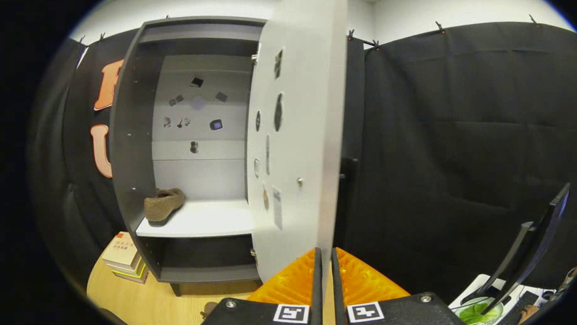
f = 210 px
<question>camera to pixel 175,77 longer than camera to the white shelf at 200,221? Reply YES or NO.</question>
<answer>YES</answer>
<question>camera to pixel 152,162 distance pls</question>
<answer>Roughly 24.2 inches</answer>
<question>Please tell me whether pixel 467,236 or pixel 426,212 is farther from the camera.</question>
<answer>Pixel 426,212</answer>
<question>How far is pixel 251,27 from me, looking through this camera?</question>
<answer>Roughly 16.3 inches</answer>
<question>Straight-line distance, the white shelf at 200,221 to pixel 465,46?</question>
<answer>Roughly 48.0 inches</answer>
<question>Measure the straight-line distance from pixel 251,27 to pixel 426,212.</question>
<answer>Roughly 41.3 inches</answer>
<question>Is pixel 155,206 at less than 37 inches from the camera? Reply YES or NO.</question>
<answer>YES</answer>
